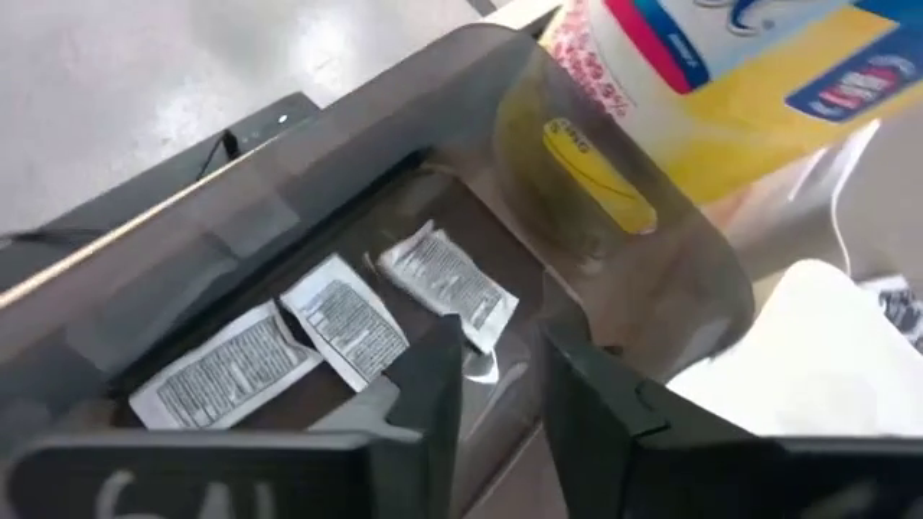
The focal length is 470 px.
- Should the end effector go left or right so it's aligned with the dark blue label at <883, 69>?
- right
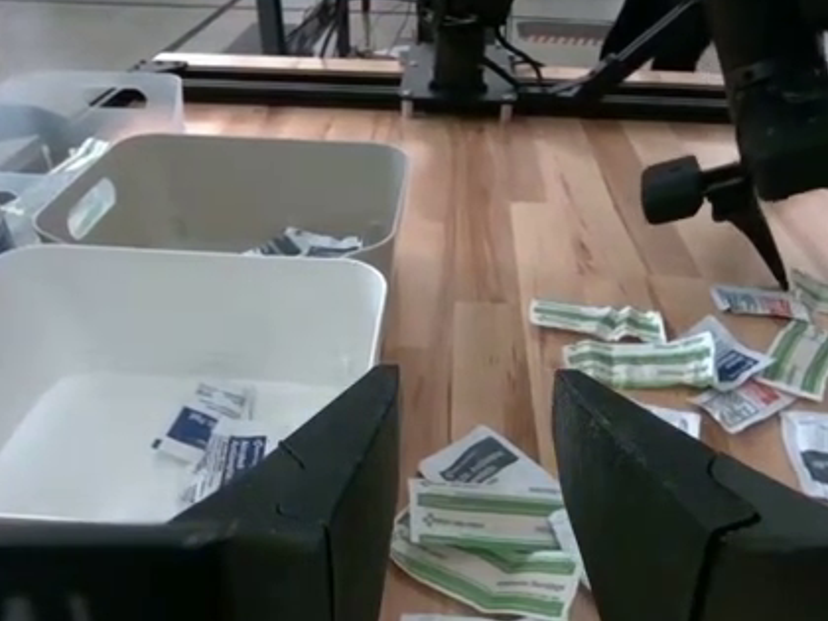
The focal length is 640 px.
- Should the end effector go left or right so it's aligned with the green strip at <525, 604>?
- right
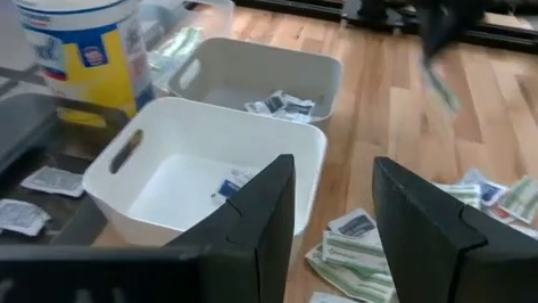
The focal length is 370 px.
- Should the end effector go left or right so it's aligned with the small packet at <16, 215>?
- left
